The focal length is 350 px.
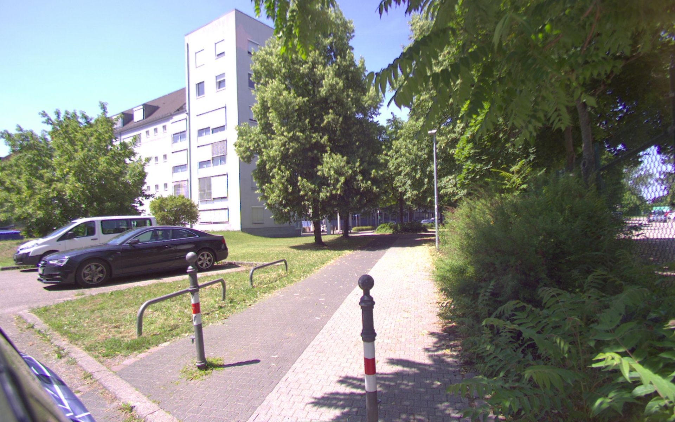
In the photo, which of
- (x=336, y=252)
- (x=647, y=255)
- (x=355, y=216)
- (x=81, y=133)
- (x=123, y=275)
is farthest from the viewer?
(x=81, y=133)

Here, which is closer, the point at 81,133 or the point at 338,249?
the point at 338,249

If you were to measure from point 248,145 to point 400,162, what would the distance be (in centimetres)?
748

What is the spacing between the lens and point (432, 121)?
7.56 ft

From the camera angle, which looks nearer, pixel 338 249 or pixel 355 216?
pixel 338 249

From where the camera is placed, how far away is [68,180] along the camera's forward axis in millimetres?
21341

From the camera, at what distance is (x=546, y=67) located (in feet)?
5.05

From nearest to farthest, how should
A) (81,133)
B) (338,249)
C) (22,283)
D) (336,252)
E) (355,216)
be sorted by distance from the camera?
(22,283)
(336,252)
(338,249)
(355,216)
(81,133)

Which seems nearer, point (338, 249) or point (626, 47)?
point (626, 47)

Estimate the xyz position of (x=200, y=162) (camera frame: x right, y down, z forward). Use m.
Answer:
(-12.82, -4.51, 34.19)

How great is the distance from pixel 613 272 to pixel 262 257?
38.4 ft

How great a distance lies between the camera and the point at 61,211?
2025 cm

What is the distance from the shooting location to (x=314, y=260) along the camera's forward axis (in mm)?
11765

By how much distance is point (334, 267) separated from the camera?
10481 mm

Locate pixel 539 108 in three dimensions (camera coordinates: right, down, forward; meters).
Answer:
(1.29, -0.61, 2.18)

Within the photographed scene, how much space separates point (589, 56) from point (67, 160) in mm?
24254

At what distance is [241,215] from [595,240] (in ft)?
98.4

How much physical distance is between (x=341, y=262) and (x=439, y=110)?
9782 millimetres

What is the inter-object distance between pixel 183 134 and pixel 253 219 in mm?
12002

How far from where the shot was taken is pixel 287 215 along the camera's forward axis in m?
17.5

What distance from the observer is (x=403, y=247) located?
17113mm

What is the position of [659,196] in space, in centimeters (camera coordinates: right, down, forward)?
(279, -12, 300)

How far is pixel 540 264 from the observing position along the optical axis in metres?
3.37
